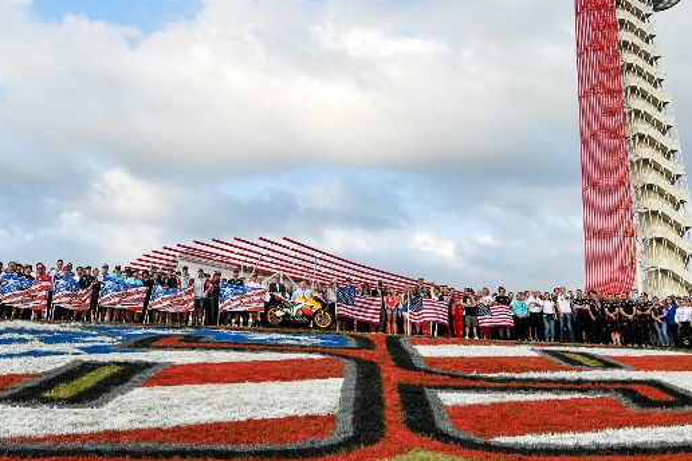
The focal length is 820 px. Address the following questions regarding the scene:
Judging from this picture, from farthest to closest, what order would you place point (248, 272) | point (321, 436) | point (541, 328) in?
1. point (248, 272)
2. point (541, 328)
3. point (321, 436)

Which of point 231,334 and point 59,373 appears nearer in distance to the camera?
point 59,373

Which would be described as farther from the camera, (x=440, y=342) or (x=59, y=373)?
(x=440, y=342)

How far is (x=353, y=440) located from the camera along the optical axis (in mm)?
13676

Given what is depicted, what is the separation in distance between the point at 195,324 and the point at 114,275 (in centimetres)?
424

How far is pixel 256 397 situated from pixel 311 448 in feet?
14.0

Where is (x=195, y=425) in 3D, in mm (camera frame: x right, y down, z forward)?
(-2605, 3262, 14090)

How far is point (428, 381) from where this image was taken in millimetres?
20676

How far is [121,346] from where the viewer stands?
2414cm

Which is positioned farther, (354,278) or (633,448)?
(354,278)

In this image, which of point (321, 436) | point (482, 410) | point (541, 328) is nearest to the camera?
point (321, 436)

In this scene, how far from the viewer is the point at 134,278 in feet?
120

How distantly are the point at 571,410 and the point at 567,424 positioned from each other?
153 cm

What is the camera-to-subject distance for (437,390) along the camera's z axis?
19.4 m

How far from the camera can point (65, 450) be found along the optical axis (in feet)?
38.8

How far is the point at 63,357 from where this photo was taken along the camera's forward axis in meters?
21.2

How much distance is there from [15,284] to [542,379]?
22499 millimetres

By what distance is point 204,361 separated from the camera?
870 inches

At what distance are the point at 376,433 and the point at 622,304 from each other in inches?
1076

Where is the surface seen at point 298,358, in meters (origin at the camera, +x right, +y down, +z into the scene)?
(-1.42, 3.48, 23.10)

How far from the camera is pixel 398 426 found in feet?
49.5

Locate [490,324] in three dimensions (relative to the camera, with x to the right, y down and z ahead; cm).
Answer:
(600, 394, 3680)

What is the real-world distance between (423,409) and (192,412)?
15.1ft
